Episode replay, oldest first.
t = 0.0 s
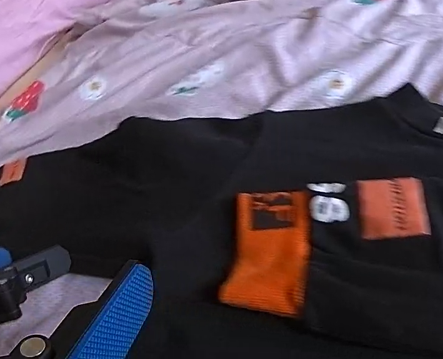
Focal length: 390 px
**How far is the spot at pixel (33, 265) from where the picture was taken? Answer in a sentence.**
The z-distance from the camera to the spot at pixel (33, 265) is 200mm.

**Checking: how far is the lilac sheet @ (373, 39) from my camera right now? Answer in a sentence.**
The lilac sheet @ (373, 39) is at a depth of 379mm.

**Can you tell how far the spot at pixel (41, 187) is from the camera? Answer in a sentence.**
From the viewpoint of this photo, the spot at pixel (41, 187) is 356mm away.

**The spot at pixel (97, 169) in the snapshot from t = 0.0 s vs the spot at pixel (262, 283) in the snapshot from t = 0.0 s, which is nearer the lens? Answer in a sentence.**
Comparing the spot at pixel (97, 169) in the snapshot from t = 0.0 s with the spot at pixel (262, 283) in the snapshot from t = 0.0 s, the nearer to the camera is the spot at pixel (262, 283) in the snapshot from t = 0.0 s.

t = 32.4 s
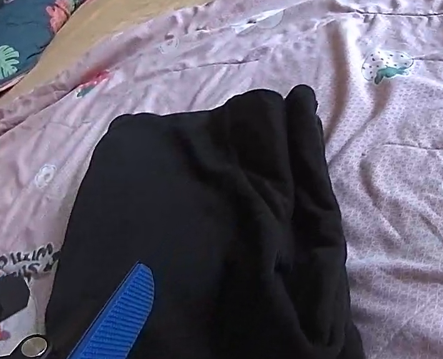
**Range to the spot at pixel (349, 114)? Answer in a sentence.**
From the look of it, the spot at pixel (349, 114) is 306mm from the camera.

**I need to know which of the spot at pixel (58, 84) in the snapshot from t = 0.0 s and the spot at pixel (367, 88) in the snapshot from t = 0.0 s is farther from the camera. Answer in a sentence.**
Between the spot at pixel (58, 84) in the snapshot from t = 0.0 s and the spot at pixel (367, 88) in the snapshot from t = 0.0 s, the more distant from the lens is the spot at pixel (58, 84) in the snapshot from t = 0.0 s.

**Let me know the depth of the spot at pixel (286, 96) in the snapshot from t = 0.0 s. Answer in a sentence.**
From where the picture was taken, the spot at pixel (286, 96) in the snapshot from t = 0.0 s is about 350mm away.

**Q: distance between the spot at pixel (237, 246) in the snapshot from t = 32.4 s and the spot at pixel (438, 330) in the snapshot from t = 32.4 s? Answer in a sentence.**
The segment joining the spot at pixel (237, 246) in the snapshot from t = 32.4 s and the spot at pixel (438, 330) in the snapshot from t = 32.4 s has a length of 117mm.

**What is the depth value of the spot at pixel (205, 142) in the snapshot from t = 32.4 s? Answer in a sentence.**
From where the picture was taken, the spot at pixel (205, 142) in the snapshot from t = 32.4 s is about 289mm away.

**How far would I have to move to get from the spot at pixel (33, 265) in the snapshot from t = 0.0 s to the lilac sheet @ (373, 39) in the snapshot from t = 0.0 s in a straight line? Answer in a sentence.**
The direct distance between the spot at pixel (33, 265) in the snapshot from t = 0.0 s and the lilac sheet @ (373, 39) in the snapshot from t = 0.0 s works out to 388mm.

